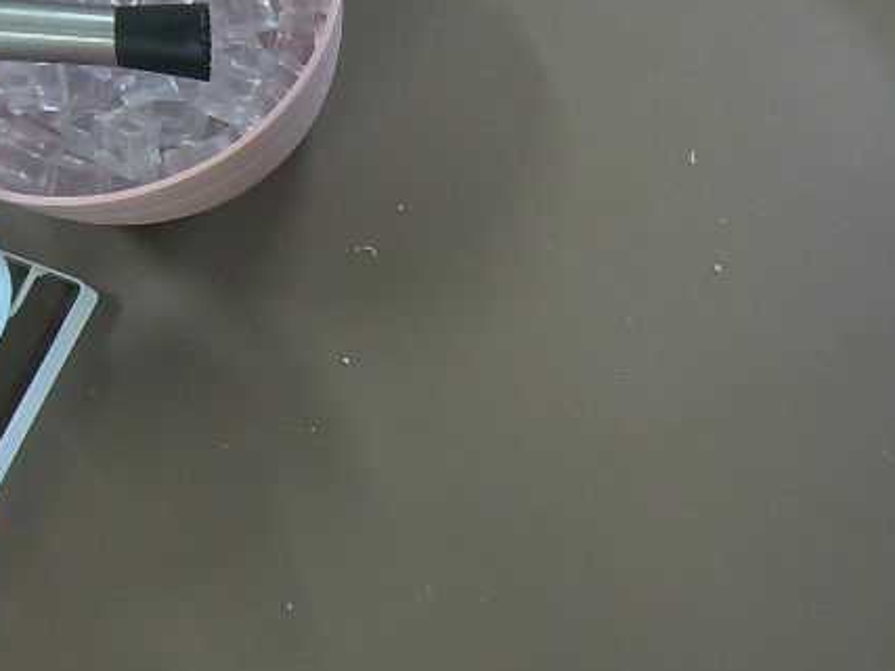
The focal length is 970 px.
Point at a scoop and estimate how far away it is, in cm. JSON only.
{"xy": [154, 38], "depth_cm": 39.2}
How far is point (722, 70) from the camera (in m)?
0.496
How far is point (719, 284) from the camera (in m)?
0.464
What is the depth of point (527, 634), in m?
0.416
